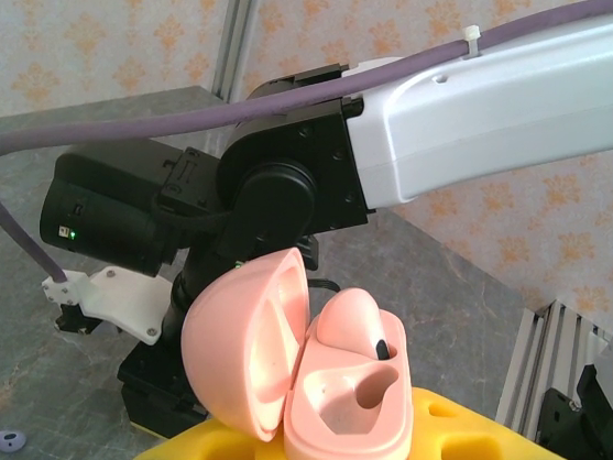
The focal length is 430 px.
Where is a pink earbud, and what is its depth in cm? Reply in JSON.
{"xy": [349, 326], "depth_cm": 8.3}
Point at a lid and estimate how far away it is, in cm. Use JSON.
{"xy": [243, 332], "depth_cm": 6.0}
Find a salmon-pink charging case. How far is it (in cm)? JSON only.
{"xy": [261, 368], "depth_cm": 6.9}
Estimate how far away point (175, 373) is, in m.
0.275
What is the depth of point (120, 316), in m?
0.281
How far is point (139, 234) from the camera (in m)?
0.220
